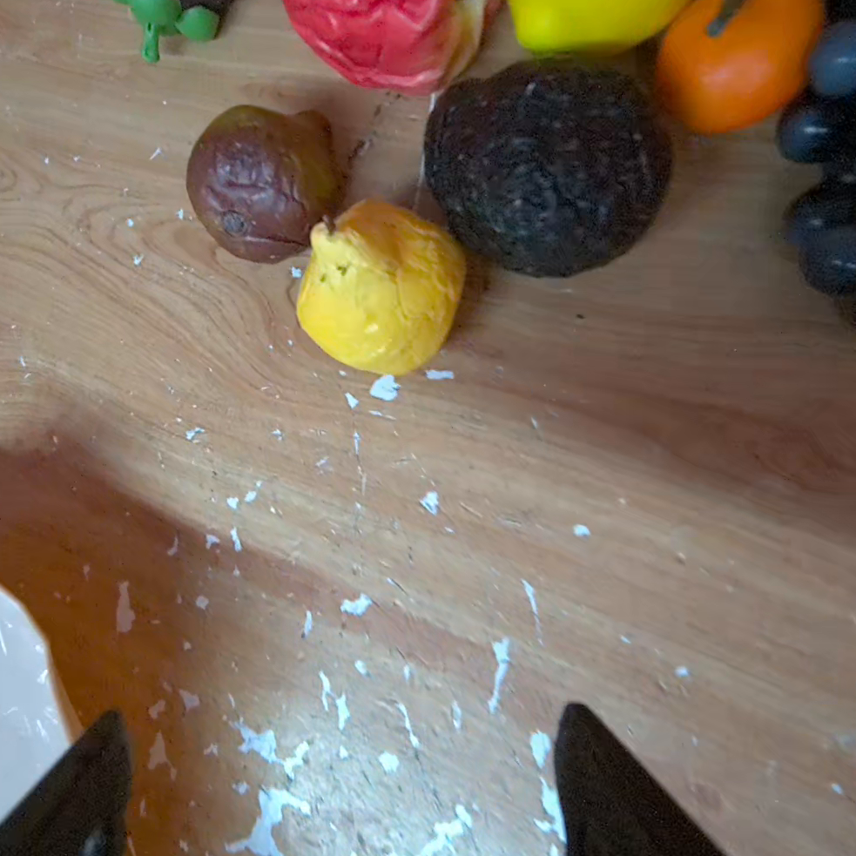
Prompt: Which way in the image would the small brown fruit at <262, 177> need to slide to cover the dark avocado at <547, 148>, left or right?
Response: right

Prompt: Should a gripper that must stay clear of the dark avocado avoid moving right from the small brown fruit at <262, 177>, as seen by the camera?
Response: yes

